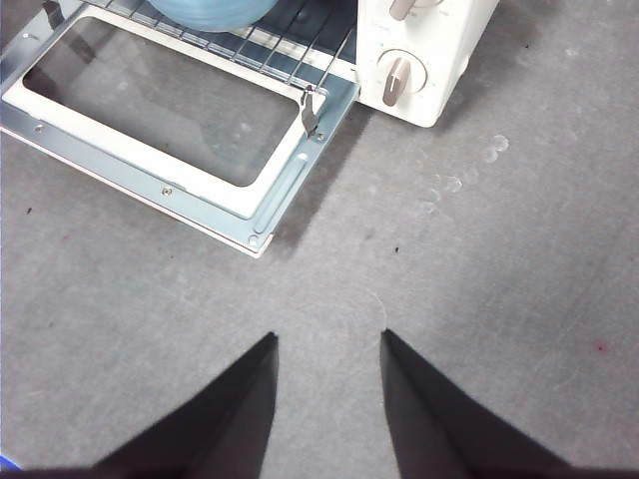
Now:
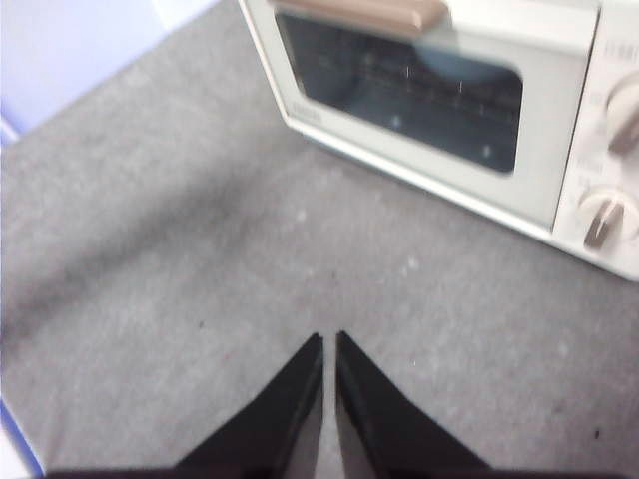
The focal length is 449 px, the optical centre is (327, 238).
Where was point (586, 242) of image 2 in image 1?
[384, 97]
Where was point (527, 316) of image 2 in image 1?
[346, 168]
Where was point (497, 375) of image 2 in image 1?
[323, 219]
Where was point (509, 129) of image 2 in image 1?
out of view
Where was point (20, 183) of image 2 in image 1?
out of view
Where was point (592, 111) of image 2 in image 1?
out of view
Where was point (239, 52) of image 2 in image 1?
out of view
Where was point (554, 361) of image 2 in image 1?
[366, 202]
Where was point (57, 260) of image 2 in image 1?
out of view
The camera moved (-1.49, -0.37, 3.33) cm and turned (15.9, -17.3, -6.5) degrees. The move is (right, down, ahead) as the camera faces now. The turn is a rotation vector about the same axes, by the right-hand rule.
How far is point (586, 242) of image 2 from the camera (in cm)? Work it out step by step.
In image 1: (384, 97)
Lens distortion: small
Corrected for the turn = (384, 97) rotated by (-15.9, 17.3, 6.5) degrees = (536, 236)
Disparity in x = 536 - 586 = -50 px
Pixels from centre = 536 - 327 = 209 px
Depth = (focal length * move right - pixels from centre * move ahead) / disparity = (449 * (-1.49) - 209 * 3.33) / (-50) = (-669.01 - 695.97) / (-50) = -1364.98 / (-50) = 27.3 cm
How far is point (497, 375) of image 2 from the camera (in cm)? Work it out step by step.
In image 1: (323, 219)
Lens distortion: small
Corrected for the turn = (323, 219) rotated by (-15.9, 17.3, 6.5) degrees = (460, 356)
Disparity in x = 460 - 497 = -37 px
Pixels from centre = 460 - 327 = 133 px
Depth = (focal length * move right - pixels from centre * move ahead) / disparity = (449 * (-1.49) - 133 * 3.33) / (-37) = (-669.01 - 442.89) / (-37) = -1111.9 / (-37) = 30.1 cm
